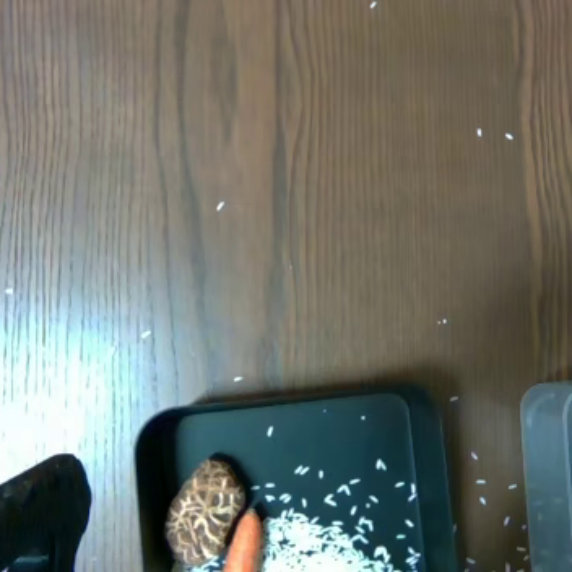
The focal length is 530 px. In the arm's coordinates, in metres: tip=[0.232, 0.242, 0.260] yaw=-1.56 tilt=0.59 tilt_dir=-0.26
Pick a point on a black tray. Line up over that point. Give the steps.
Black tray: at (340, 431)
Going straight down, the gripper lands at: (264, 384)
Error right in the picture ≈ 0.052 m
Error up in the picture ≈ -0.031 m
Picture right, in the arm's axes = (cos(yaw), sin(yaw)) = (cos(-1.56), sin(-1.56)) = (0.011, -1.000)
Picture up, in the arm's axes = (-sin(yaw), cos(yaw)) = (1.000, 0.011)
Move = error right × picture right + error up × picture up = 0.052 × (0.011, -1.000) + (-0.031) × (1.000, 0.011) = (-0.030, -0.052) m
Goal = tip + move = (0.232, 0.242) + (-0.030, -0.052) = (0.202, 0.190) m
Distance to move = √((-0.030)² + (-0.052)²) = 0.060 m
Already lined up (within 0.02 m)? 0.060 ≥ 0.02, so no
